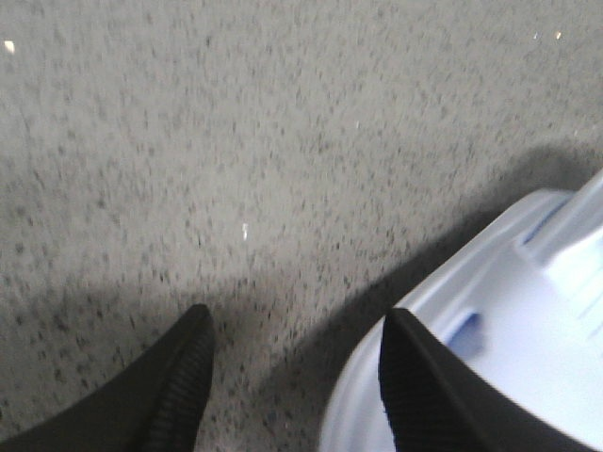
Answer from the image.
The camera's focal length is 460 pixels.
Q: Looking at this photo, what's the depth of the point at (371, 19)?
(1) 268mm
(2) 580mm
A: (1)
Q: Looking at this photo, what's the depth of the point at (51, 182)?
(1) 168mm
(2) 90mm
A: (1)
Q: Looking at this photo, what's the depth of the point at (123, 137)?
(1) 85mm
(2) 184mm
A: (2)
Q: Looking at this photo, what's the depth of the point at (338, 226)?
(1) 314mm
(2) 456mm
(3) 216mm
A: (3)
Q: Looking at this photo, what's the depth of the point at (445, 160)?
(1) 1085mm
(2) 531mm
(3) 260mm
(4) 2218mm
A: (3)
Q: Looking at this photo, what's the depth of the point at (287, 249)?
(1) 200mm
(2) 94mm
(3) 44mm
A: (1)
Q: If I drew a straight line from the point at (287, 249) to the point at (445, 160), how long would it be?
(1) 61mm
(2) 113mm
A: (2)
